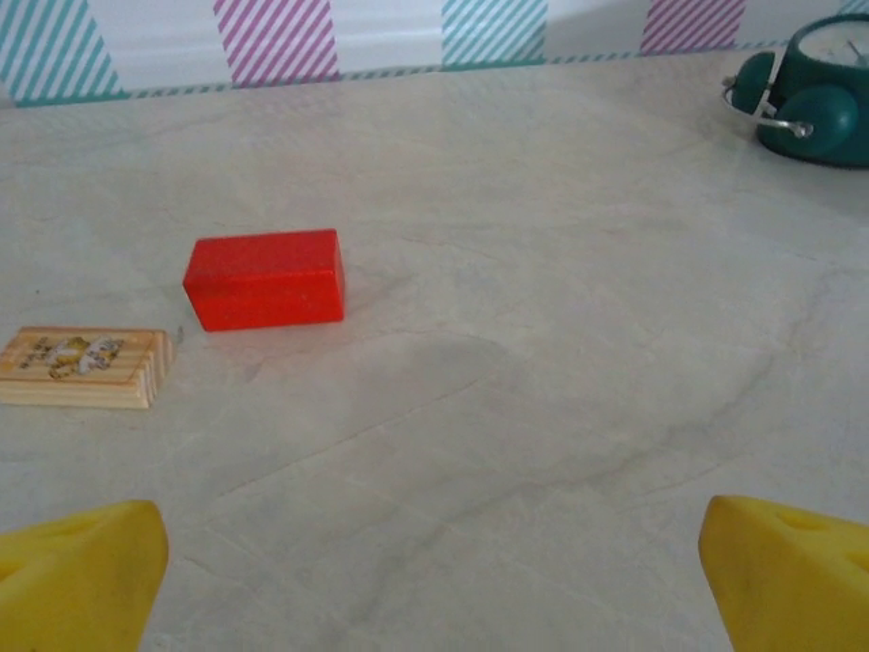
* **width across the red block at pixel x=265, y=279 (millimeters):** 38
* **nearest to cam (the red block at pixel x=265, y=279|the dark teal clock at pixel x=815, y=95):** red block
